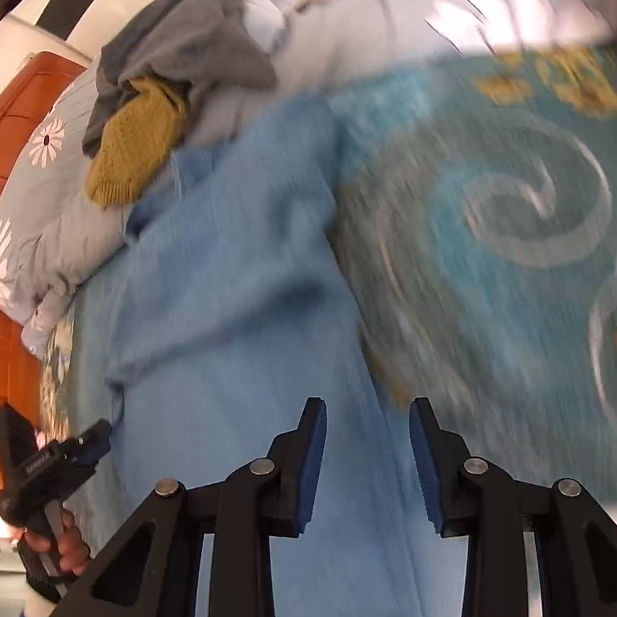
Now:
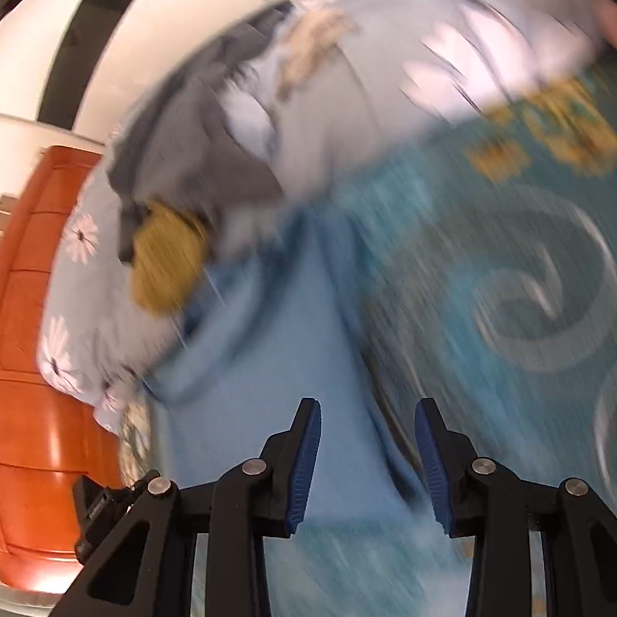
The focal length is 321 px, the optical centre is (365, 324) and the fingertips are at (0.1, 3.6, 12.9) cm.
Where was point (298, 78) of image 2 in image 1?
out of view
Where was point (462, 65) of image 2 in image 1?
[489, 13]
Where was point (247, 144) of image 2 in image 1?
[256, 35]
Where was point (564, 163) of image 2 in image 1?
[567, 102]
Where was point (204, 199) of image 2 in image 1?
[197, 72]
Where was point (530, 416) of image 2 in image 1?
[519, 315]
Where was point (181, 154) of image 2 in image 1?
[189, 27]
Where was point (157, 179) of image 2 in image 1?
[153, 54]
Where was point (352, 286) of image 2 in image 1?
[329, 174]
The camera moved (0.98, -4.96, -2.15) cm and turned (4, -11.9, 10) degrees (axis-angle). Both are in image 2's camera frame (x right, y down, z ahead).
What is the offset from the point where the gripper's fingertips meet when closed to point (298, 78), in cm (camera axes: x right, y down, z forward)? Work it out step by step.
Same point in image 1: out of view, so can't triangulate
Estimated depth ≈ 20.1 cm
Right of the camera ≈ -5.4 cm
Down from the camera ≈ -20.1 cm
Offset = (right, down, depth) - fingertips = (-5.4, -20.1, 20.1) - (0.1, 3.6, 12.9) = (-5.5, -23.7, 7.2) cm
Would the fingertips close on that exact spot? no
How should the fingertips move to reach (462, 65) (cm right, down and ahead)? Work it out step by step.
Same point in image 1: (489, 13)
Lens distortion: too large to triangulate
Estimated depth ≈ 13.1 cm
Right of the camera ≈ 5.5 cm
Down from the camera ≈ -14.7 cm
Offset = (right, down, depth) - fingertips = (5.5, -14.7, 13.1) - (0.1, 3.6, 12.9) = (5.4, -18.3, 0.2) cm
Would the fingertips close on that exact spot? no
